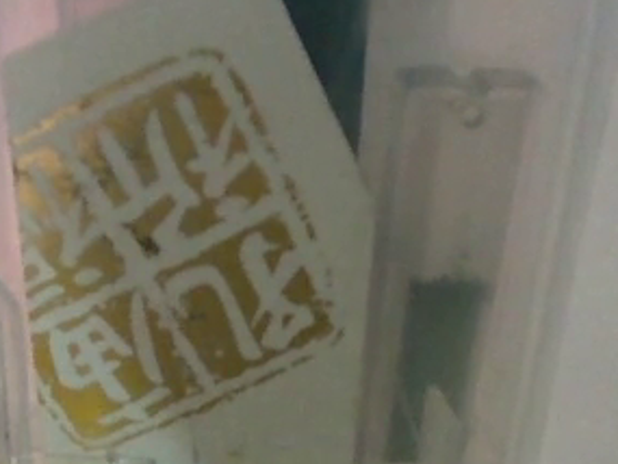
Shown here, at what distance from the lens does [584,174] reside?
0.571ft

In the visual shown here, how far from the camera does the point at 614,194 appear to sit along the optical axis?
18.1 cm

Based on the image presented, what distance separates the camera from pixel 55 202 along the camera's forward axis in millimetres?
64

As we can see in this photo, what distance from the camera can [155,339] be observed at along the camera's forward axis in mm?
66

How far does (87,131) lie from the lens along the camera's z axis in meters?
0.063

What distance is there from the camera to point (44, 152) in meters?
0.064

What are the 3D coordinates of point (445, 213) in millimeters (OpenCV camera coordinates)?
(11, -1, 70)

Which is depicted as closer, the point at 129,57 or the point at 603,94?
the point at 129,57

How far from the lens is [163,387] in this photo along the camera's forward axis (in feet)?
0.221

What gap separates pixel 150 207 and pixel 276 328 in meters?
0.014

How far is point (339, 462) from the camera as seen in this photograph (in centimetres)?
7.0

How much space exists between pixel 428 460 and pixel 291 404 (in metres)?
0.013

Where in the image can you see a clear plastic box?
(246, 217)

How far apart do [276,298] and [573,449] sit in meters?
0.151

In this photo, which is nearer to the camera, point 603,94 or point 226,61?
point 226,61

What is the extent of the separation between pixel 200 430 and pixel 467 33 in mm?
37

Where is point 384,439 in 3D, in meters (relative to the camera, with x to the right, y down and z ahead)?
(0.006, 0.017, 0.071)
